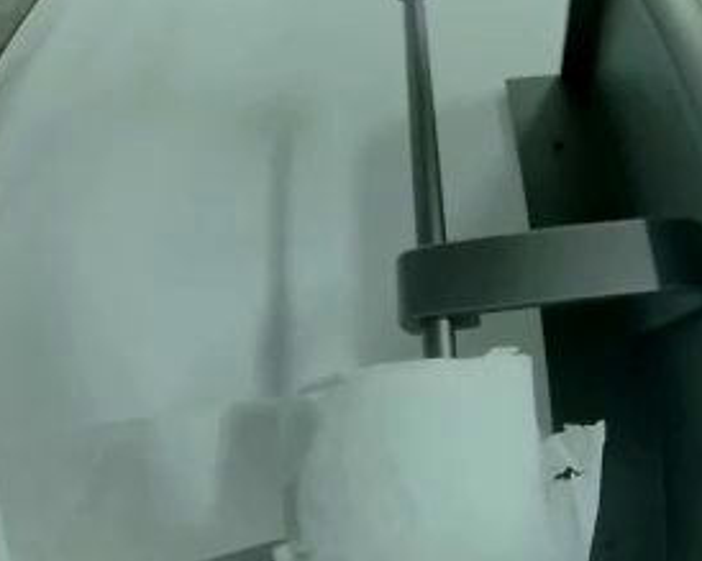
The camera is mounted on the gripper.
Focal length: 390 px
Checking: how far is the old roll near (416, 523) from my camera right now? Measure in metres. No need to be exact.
About 0.06 m from the camera.
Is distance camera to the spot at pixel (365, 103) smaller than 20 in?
yes
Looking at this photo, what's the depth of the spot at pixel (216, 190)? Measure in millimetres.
239 mm, roughly.
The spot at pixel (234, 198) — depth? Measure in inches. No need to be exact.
That's 9 in.
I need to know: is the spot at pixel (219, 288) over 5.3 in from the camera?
yes
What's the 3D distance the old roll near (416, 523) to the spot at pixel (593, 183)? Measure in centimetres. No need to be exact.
Roughly 16 cm.
